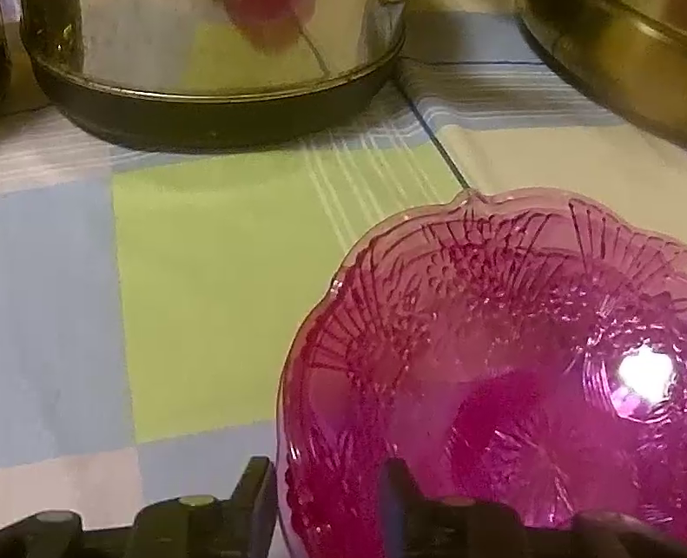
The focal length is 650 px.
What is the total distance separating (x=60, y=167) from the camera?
0.302 meters

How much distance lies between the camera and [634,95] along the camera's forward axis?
362 millimetres

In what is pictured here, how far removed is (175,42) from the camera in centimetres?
27.6

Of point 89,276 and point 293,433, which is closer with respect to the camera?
point 293,433

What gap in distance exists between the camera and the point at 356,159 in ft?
1.080

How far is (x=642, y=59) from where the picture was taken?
0.342 metres

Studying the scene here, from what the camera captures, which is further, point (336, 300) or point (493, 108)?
point (493, 108)

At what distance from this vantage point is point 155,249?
0.898ft

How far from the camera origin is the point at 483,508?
0.328 feet

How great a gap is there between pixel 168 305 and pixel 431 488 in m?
0.126

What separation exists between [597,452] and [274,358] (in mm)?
126

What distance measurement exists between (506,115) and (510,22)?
0.450 ft

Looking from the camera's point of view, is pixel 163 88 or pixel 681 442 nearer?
pixel 681 442

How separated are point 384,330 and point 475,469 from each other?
0.057 meters

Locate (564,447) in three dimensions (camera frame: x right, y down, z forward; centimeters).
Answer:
(8.1, 6.0, 22.0)

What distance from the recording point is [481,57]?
1.356ft

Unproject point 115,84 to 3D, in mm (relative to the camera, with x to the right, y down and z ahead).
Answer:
(-108, -94, 287)

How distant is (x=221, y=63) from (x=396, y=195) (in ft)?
0.345

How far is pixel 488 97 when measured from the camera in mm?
380

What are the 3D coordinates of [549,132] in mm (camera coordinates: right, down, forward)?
(121, -87, 363)

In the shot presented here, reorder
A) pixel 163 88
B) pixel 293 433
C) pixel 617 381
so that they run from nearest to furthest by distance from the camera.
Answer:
pixel 293 433 → pixel 617 381 → pixel 163 88

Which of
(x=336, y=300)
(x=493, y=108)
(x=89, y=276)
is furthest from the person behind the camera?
(x=493, y=108)

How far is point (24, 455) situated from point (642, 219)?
12.25 inches
